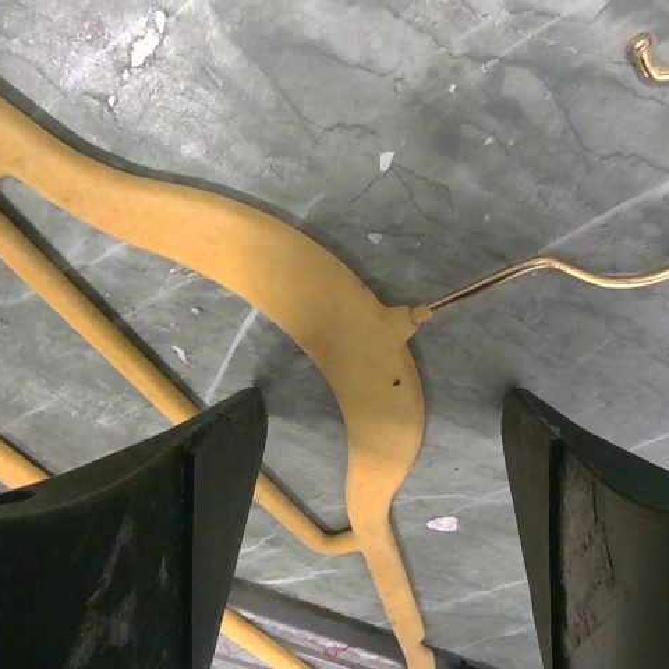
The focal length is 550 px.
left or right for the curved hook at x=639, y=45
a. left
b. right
b.
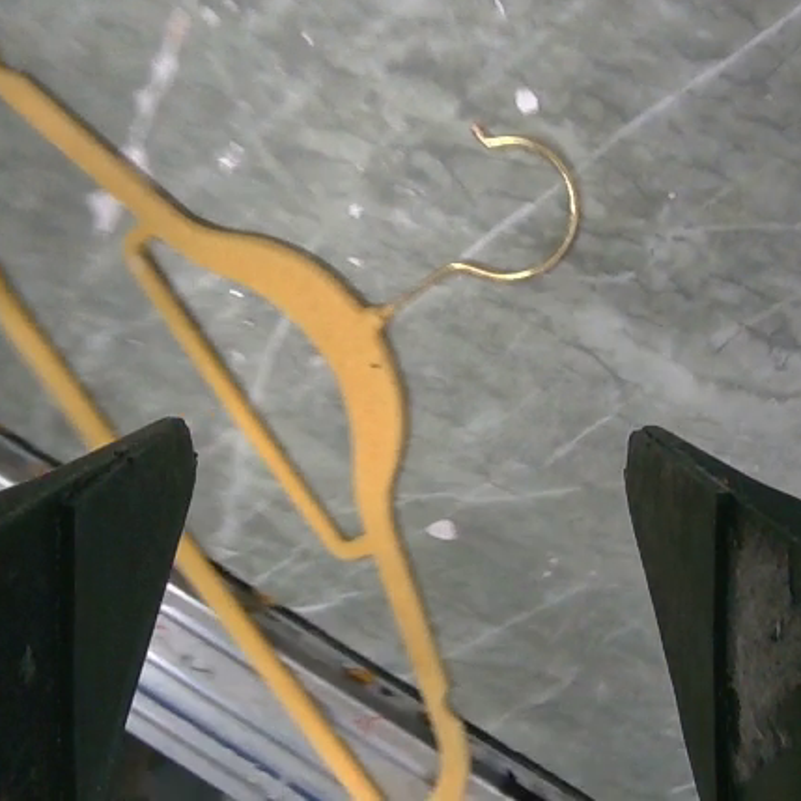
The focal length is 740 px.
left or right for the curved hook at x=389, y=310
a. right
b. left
b.
